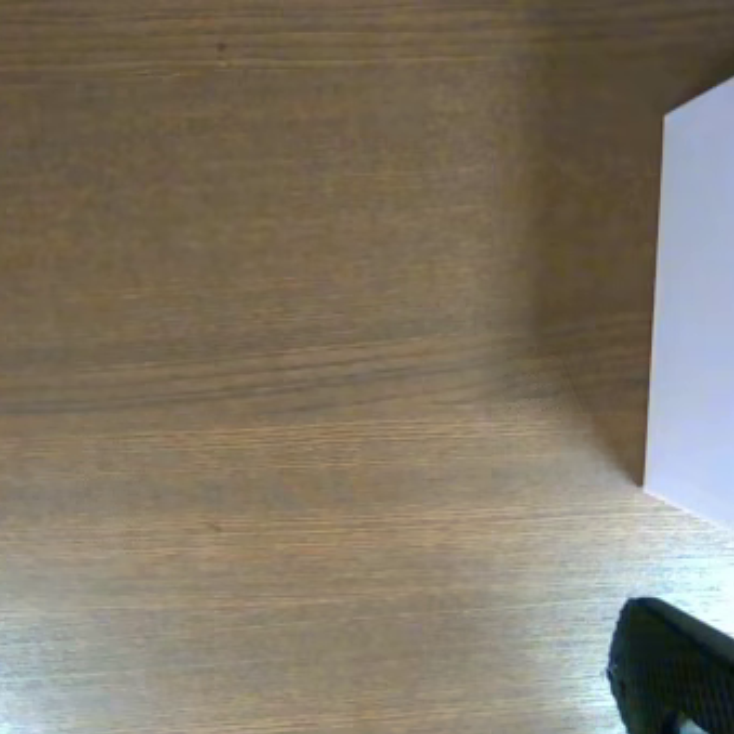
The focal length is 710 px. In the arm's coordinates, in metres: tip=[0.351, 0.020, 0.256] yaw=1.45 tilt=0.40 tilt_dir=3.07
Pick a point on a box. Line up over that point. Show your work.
Box: at (732, 130)
Spot straight below the gripper: (296, 425)
Error right in the image ≈ 0.181 m
Error up in the image ≈ 0.131 m
Image right, in the arm's axes = (cos(yaw), sin(yaw)) = (cos(1.45), sin(1.45)) = (0.121, 0.993)
Image up, in the arm's axes = (-sin(yaw), cos(yaw)) = (-0.993, 0.121)
Move = error right × image right + error up × image up = 0.181 × (0.121, 0.993) + 0.131 × (-0.993, 0.121) = (-0.108, 0.196) m
Target = tip + move = (0.351, 0.020) + (-0.108, 0.196) = (0.243, 0.216) m
Distance to move = √((-0.108)² + 0.196²) = 0.224 m
Already lined up (within 0.02 m)? 0.224 ≥ 0.02, so no
